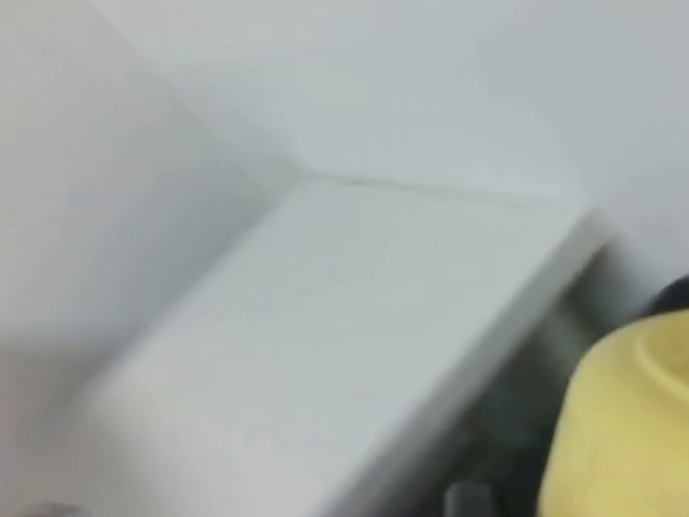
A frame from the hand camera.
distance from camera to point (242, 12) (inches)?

38.1 in

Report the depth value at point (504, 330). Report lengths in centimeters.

77.4 cm

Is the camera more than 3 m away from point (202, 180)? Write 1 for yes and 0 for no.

0

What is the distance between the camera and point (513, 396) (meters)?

0.827 m

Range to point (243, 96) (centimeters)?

116.0 cm

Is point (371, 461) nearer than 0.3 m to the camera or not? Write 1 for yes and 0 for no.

0

